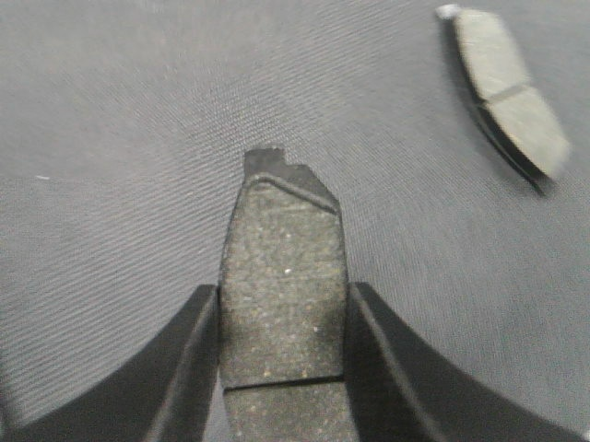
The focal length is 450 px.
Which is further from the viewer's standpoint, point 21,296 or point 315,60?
point 315,60

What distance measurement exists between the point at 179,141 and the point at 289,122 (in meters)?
0.058

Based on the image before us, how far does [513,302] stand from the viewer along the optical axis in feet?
0.798

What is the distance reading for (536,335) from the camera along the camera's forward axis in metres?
0.242

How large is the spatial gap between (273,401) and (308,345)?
0.054 ft

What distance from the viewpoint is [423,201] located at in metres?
0.245

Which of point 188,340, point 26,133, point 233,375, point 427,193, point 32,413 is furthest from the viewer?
point 427,193

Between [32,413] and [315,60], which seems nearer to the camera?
[32,413]

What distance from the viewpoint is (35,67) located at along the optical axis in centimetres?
22.5

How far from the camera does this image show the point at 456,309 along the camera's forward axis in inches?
9.34

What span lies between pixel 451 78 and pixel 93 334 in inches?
9.01

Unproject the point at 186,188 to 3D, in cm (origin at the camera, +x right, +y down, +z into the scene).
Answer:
(-4.8, -0.6, 22.4)

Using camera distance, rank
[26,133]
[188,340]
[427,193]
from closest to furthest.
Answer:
[188,340], [26,133], [427,193]

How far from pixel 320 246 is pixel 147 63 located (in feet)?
0.534

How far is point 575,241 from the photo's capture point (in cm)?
25.7

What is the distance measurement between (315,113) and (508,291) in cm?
14.0

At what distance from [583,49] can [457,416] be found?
29.8 cm

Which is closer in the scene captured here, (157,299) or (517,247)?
(157,299)

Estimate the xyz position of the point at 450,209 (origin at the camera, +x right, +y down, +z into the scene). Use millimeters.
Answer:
(90, 5, 247)

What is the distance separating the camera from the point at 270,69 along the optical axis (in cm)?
24.5

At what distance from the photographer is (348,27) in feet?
0.848

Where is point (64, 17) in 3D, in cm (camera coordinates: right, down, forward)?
(-11.1, -9.3, 23.2)

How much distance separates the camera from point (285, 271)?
0.386 ft
